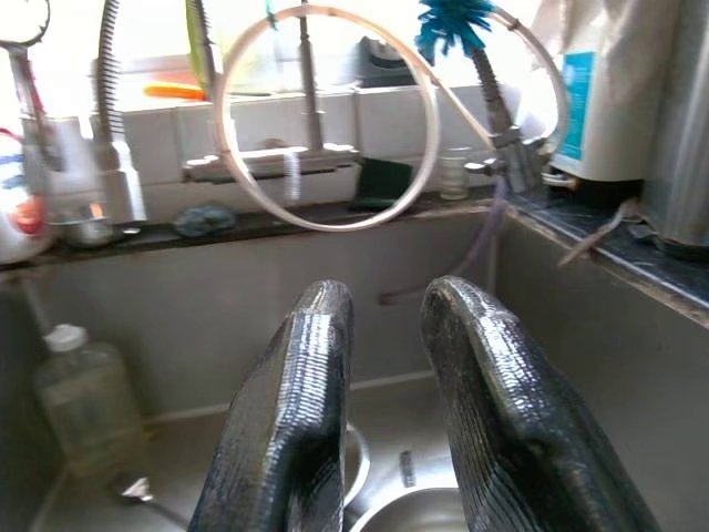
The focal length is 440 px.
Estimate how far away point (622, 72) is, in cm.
37.8
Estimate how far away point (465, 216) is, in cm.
51.1
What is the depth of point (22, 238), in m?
0.435
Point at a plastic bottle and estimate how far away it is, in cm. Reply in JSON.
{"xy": [83, 403], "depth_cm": 45.4}
